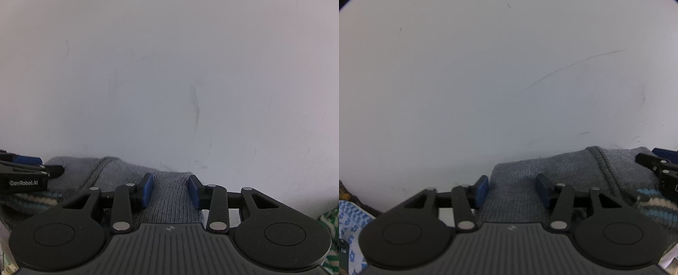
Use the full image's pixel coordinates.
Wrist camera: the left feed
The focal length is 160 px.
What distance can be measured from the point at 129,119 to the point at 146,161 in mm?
77

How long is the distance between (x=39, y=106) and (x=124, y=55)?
26.3 cm

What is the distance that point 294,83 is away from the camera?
0.617ft

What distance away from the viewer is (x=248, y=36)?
183 millimetres

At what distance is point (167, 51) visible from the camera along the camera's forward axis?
21.6cm

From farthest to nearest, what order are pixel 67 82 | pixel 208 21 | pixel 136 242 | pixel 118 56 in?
pixel 67 82 > pixel 118 56 > pixel 208 21 > pixel 136 242

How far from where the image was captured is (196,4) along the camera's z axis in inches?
7.10

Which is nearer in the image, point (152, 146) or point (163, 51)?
point (163, 51)

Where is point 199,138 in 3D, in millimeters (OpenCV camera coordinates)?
(47, 2, 252)

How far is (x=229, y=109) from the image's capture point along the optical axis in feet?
0.747

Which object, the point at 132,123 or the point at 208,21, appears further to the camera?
the point at 132,123

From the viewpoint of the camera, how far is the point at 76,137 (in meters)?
0.302

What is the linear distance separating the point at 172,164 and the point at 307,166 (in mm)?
256

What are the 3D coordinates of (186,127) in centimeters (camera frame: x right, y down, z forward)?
(2.6, -1.5, 25.1)

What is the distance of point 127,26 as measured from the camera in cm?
21.2

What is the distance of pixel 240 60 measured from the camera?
0.653 ft

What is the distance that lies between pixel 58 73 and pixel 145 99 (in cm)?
20.7
